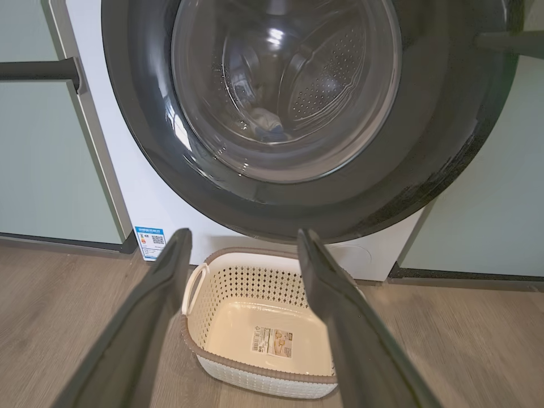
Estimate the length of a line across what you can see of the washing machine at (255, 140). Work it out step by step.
Actual size ≈ 57.8 cm
Endpoints: (105, 140), (484, 140)
Size in pixels = 484 - 105 = 379 px
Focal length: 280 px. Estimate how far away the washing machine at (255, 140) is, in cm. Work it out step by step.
Depth = focal length × actual size / size in pixels = 280 × 57.8 / 379 = 42.7 cm
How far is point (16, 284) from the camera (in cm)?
67.9
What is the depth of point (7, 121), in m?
0.49
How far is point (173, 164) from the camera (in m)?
0.48
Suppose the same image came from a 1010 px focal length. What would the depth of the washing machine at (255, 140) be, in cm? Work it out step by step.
Depth = focal length × actual size / size in pixels = 1010 × 57.8 / 379 = 154.0 cm
